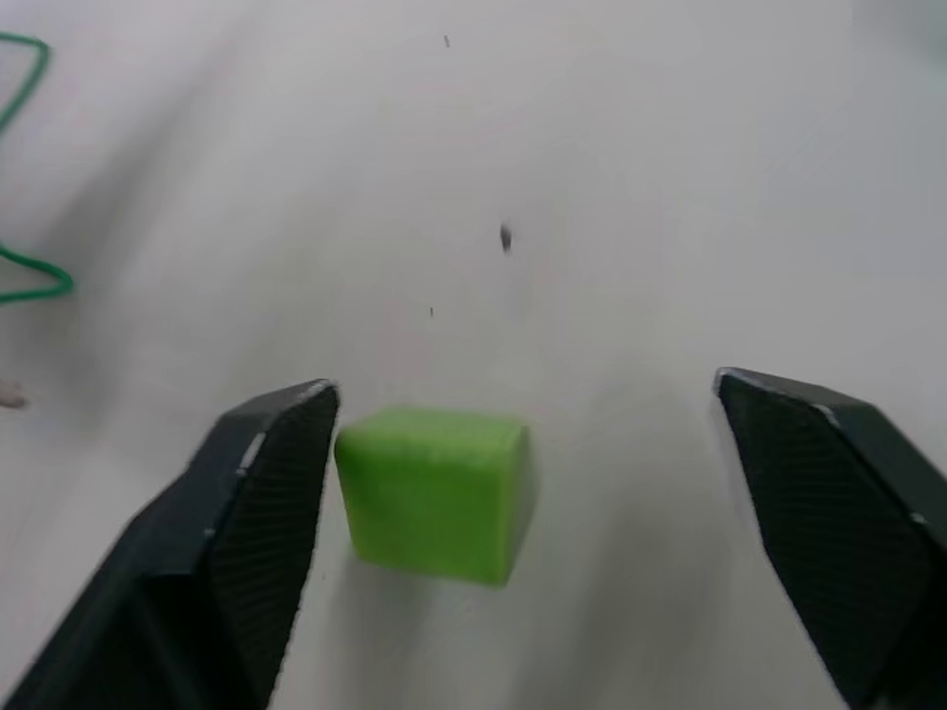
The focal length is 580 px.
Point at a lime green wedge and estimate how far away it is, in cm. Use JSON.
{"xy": [435, 494], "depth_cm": 9.3}
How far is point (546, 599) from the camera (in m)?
0.10
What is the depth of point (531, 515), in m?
0.10
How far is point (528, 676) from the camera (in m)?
0.09
